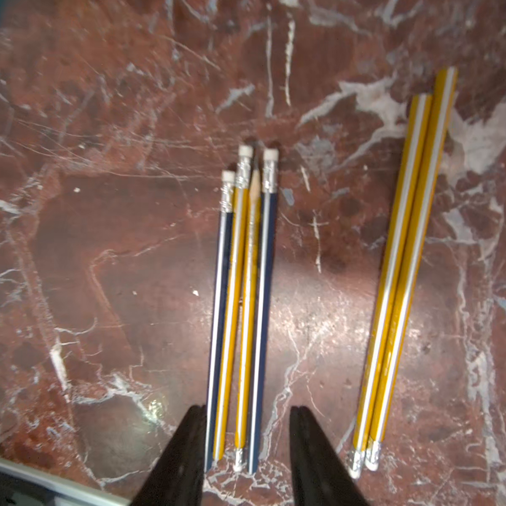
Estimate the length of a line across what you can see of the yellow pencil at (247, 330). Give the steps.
Actual size ≈ 18.1 cm
Edge pixels: (240, 470), (256, 169)
Apparent size = √((256 − 240)² + (470 − 169)²) = 301 px
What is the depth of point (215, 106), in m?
0.146
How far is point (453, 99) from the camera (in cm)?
11.8
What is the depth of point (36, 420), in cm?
25.3
